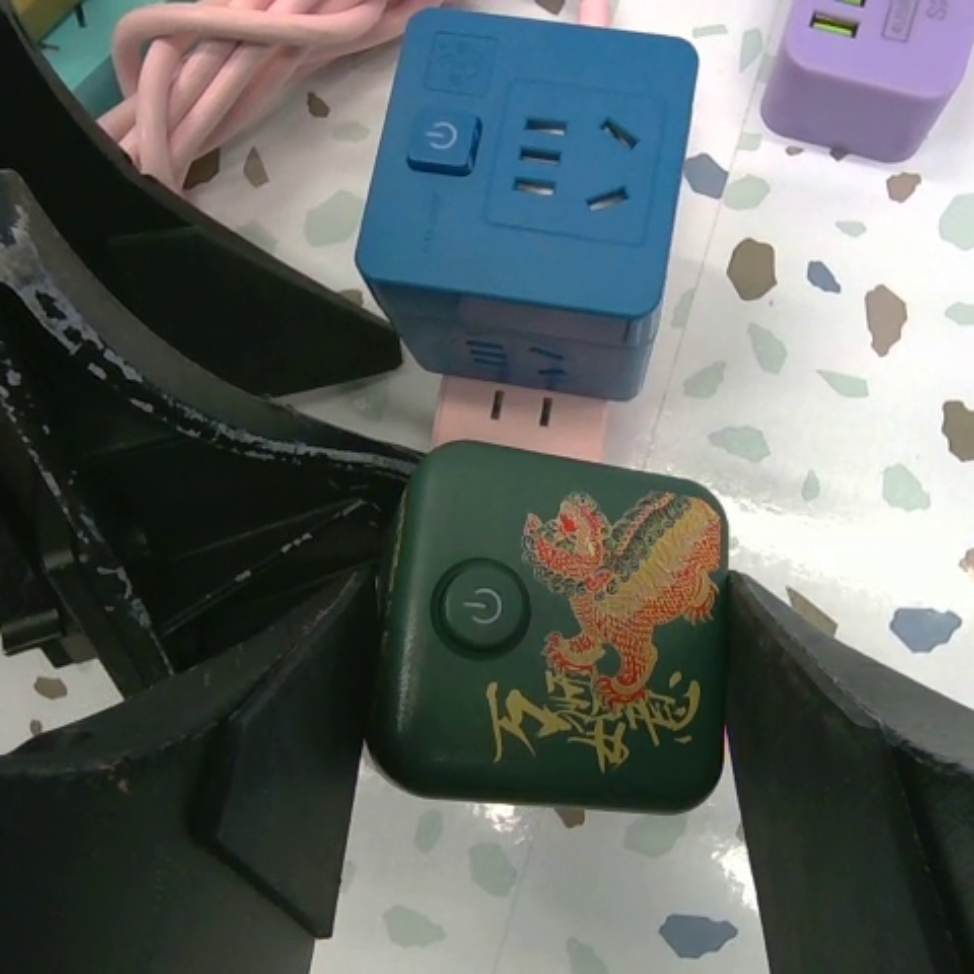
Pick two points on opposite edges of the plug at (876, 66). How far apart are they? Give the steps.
True size ≈ 4.7 cm
Edges: (781, 42), (956, 87)
Apparent size = √((956 − 781)² + (87 − 42)²) = 181 px
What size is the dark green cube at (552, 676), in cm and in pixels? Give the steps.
True size ≈ 5.4 cm
Edges: (541, 802), (572, 461)
Apparent size = √((572 − 541)² + (802 − 461)²) = 342 px
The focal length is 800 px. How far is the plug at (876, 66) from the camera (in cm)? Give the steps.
Distance = focal length × true size ÷ apparent size = 800 × 4.7 ÷ 181 = 20.8 cm
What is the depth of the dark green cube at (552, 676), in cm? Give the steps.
Distance = focal length × true size ÷ apparent size = 800 × 5.4 ÷ 342 = 12.6 cm
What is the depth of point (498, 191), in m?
0.151
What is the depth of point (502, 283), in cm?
14.8
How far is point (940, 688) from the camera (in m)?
0.216
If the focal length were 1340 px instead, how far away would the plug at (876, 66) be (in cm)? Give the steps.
Distance = focal length × true size ÷ apparent size = 1340 × 4.7 ÷ 181 = 34.8 cm
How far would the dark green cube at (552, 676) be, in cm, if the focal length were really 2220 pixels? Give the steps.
Distance = focal length × true size ÷ apparent size = 2220 × 5.4 ÷ 342 = 35.1 cm
